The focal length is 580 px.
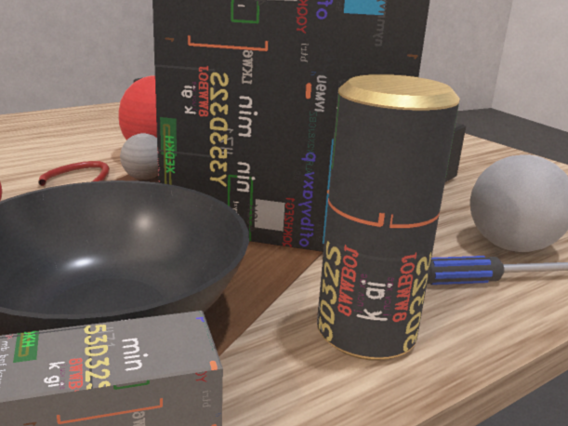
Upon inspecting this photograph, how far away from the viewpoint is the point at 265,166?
38.1 cm

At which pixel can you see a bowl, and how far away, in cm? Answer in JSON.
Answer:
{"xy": [91, 255], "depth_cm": 35.1}

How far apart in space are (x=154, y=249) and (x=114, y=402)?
0.532 feet

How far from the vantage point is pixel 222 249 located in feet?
1.069

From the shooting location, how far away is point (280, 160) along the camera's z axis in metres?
0.377

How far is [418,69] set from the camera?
1.113 feet

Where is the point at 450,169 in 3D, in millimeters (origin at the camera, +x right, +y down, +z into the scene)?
(148, -39, 531)

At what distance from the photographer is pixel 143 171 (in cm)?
48.3

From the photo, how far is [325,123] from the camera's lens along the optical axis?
36.2 cm

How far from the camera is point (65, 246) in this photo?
34.6cm

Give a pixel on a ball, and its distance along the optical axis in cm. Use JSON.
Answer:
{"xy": [140, 156], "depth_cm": 47.7}

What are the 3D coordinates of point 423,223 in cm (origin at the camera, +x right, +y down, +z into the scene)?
(6.3, 0.5, 26.7)

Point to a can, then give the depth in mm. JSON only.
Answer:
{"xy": [383, 211], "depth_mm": 260}

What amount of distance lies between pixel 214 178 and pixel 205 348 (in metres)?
0.190

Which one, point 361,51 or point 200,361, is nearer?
point 200,361

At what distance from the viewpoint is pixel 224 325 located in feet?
1.028

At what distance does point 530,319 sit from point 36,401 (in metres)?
0.268

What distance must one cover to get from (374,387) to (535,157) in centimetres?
21.1
